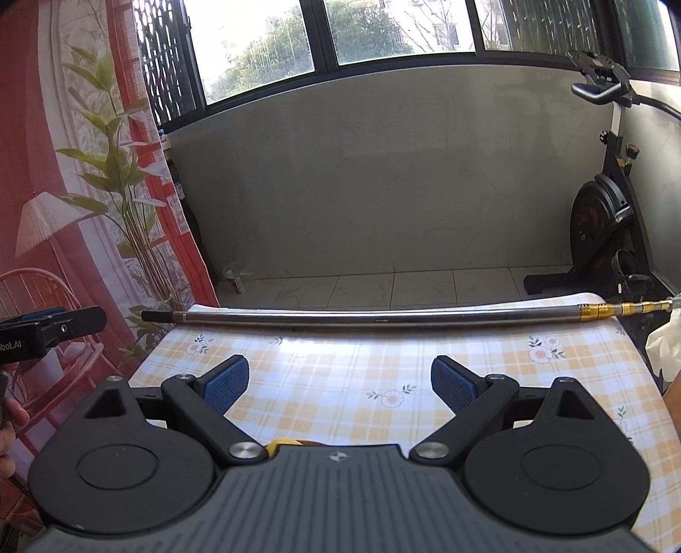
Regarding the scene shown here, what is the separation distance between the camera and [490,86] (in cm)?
103.7

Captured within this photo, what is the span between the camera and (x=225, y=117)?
138.3 centimetres

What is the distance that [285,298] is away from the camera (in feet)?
5.387

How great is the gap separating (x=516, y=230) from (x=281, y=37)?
150.6 centimetres

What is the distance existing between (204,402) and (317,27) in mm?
1662

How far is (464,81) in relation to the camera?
3.471 ft

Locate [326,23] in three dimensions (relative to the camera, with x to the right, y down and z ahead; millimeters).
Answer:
(-58, -1231, 1148)

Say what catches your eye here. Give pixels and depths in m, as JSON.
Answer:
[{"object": "desk", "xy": [489, 349], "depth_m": 0.436}]

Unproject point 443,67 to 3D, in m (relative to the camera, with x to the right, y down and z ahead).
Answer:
(0.434, -0.885, 1.052)

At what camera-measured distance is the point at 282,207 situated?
1.581 meters

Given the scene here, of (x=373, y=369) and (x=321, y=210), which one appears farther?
(x=321, y=210)

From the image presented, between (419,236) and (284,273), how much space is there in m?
0.775

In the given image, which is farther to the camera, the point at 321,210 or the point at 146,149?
the point at 321,210

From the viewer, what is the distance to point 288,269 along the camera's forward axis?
1.770 m

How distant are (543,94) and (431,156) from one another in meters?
0.612

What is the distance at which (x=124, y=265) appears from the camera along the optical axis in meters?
0.830

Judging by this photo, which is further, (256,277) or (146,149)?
(256,277)

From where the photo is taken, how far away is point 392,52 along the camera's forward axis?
1.183 metres
